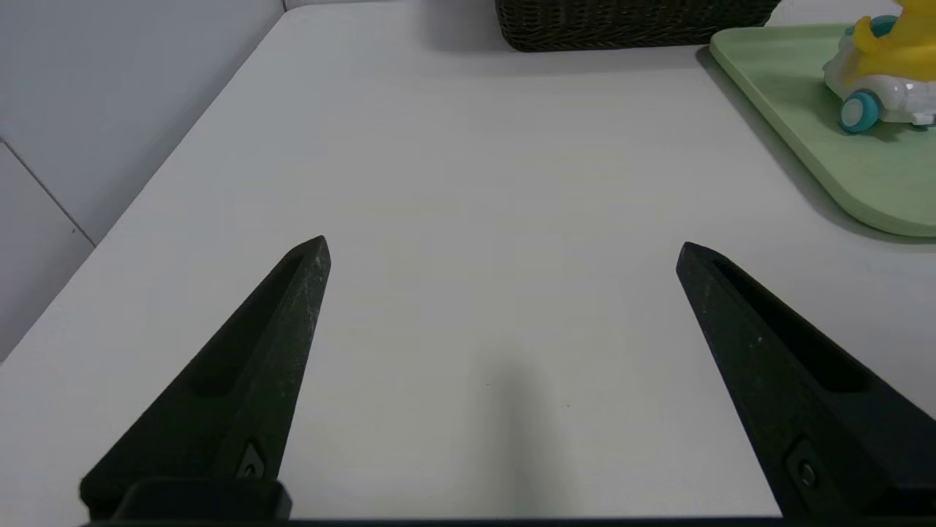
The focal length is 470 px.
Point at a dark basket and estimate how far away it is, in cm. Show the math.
Position in the image: (544, 24)
Edge pixels: (500, 25), (760, 25)
Size in the image = 760 - 500 = 260 px
Real size ≈ 23.5 cm
Distance from the camera = focal length × real size / size in the image = 470 × 23.5 / 260 = 42.5 cm
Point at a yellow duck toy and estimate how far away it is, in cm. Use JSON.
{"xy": [898, 55], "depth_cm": 29.2}
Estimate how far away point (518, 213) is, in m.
0.28
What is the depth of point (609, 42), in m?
0.43
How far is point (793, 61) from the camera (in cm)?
39.1
